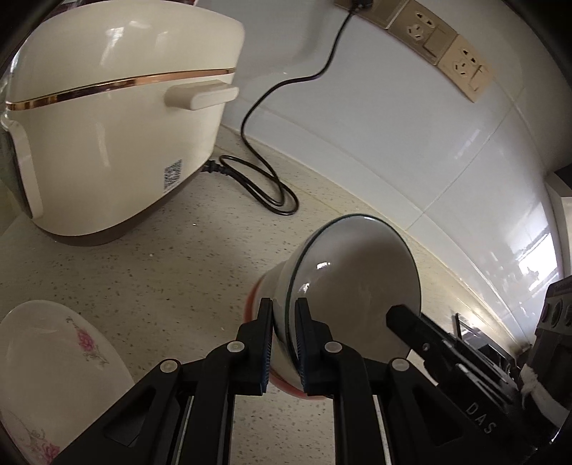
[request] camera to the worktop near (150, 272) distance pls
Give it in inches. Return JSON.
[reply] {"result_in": 7.1}
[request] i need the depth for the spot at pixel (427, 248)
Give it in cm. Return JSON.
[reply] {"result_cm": 38.3}
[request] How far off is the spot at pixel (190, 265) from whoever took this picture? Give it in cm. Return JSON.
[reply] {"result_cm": 20.5}
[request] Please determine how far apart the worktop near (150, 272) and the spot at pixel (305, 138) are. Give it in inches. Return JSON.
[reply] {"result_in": 11.4}
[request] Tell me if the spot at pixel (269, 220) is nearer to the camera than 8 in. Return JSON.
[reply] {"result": false}
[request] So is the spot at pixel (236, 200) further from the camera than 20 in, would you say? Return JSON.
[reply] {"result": false}
